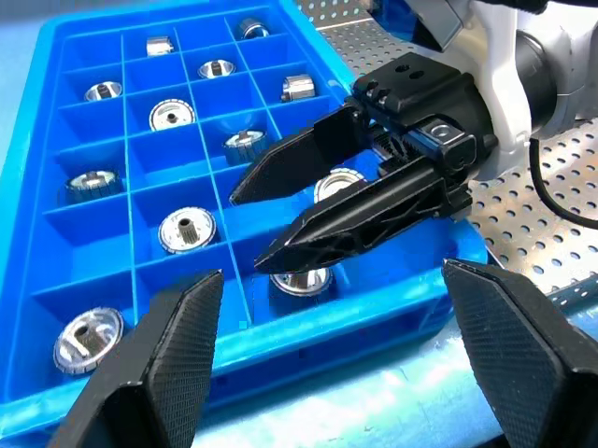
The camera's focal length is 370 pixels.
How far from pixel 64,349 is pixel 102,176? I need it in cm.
approx 12.3 cm

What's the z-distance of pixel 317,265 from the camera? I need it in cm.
Maybe 14.4 cm.

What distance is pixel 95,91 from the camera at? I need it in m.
Around 0.315 m.

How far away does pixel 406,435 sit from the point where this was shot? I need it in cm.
About 18.7 cm.

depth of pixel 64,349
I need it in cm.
Close to 18.1 cm.

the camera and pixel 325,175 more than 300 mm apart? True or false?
False

